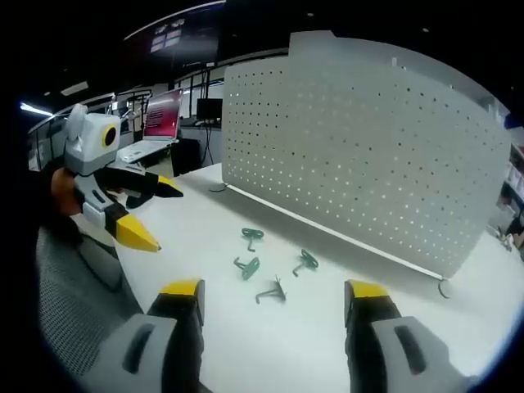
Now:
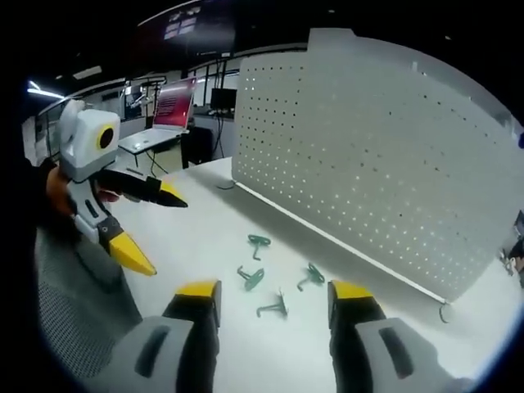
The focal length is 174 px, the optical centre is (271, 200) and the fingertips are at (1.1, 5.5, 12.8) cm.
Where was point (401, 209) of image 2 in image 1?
[385, 191]
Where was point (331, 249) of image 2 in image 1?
[321, 236]
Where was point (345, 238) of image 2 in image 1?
[333, 225]
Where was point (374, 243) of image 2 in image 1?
[363, 227]
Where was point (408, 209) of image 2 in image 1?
[393, 190]
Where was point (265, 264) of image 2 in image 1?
[260, 254]
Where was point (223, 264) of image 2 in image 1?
[220, 257]
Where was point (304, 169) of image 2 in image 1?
[290, 165]
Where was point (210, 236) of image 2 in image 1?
[205, 233]
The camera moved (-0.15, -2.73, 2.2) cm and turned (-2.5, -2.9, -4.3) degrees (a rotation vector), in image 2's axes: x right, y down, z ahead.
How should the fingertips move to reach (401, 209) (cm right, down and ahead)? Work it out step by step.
Match in image 1: (385, 191)
Lens distortion: too large to triangulate
Depth ≈ 23.9 cm
Right of the camera ≈ 22.5 cm
Down from the camera ≈ 1.5 cm
Offset = (right, down, depth) − fingertips = (22.5, 1.5, 23.9) − (1.1, 5.5, 12.8) = (21.4, -4.0, 11.1) cm
If I closed now, would that point be between the fingertips? no
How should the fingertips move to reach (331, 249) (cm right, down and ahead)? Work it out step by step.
Match in image 1: (321, 236)
Lens distortion: too large to triangulate
Depth ≈ 33.6 cm
Right of the camera ≈ 12.3 cm
Down from the camera ≈ 10.2 cm
Offset = (right, down, depth) − fingertips = (12.3, 10.2, 33.6) − (1.1, 5.5, 12.8) = (11.2, 4.7, 20.8) cm
If I closed now, would that point be between the fingertips? no
